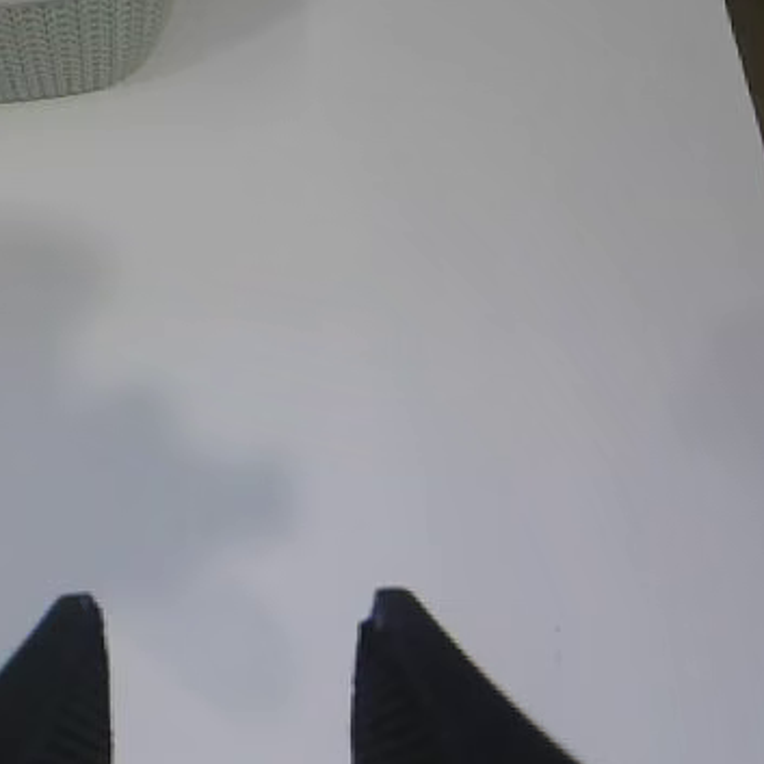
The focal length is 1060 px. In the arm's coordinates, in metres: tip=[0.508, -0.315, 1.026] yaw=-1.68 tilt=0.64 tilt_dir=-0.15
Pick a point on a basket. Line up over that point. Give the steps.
Basket: at (72, 40)
Going straight down, the gripper lands at: (193, 625)
Gap right in the picture ≈ -0.042 m
Gap up in the picture ≈ 0.200 m
Picture right, in the arm's axes = (cos(yaw), sin(yaw)) = (cos(-1.68), sin(-1.68)) = (-0.109, -0.994)
Picture up, in the arm's axes = (-sin(yaw), cos(yaw)) = (0.994, -0.109)
Move = gap right * picture right + gap up * picture up = -0.042 * (-0.109, -0.994) + 0.200 * (0.994, -0.109) = (0.203, 0.020) m
Target = tip + move = (0.508, -0.315) + (0.203, 0.020) = (0.711, -0.295) m
Distance to move = sqrt(0.203^2 + 0.020^2) = 0.204 m
Lined up to begin with (within 0.02 m)? 0.204 >= 0.02, so no
